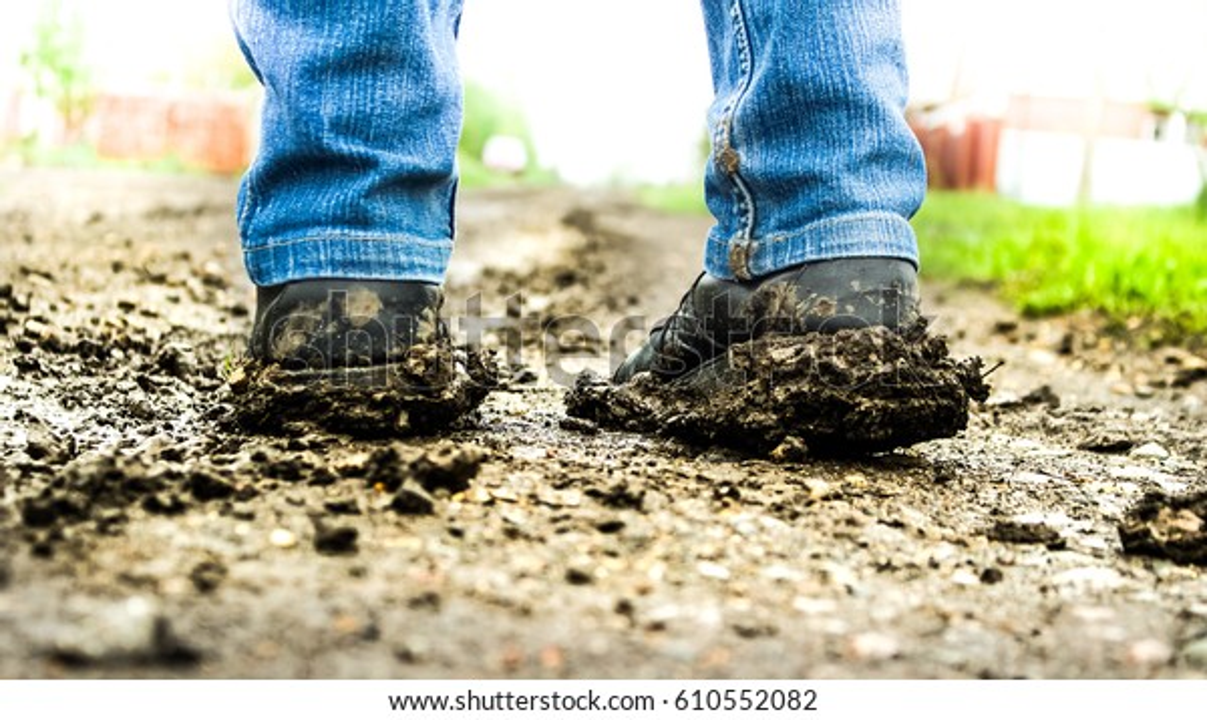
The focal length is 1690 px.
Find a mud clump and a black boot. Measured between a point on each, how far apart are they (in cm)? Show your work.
Mud clump: at (799, 393), depth ≈ 85.1 cm
Black boot: at (779, 310), depth ≈ 87.8 cm
Offset in the image plane ≈ 4.3 cm
Depth offset = 87.8 − 85.1 = 2.7 cm
Distance = √(offset in the image plane² + depth offset²) = √(4.3² + 2.7²) = 5.1 cm
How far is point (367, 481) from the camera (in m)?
0.78
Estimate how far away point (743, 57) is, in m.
0.88
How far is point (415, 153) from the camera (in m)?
0.85
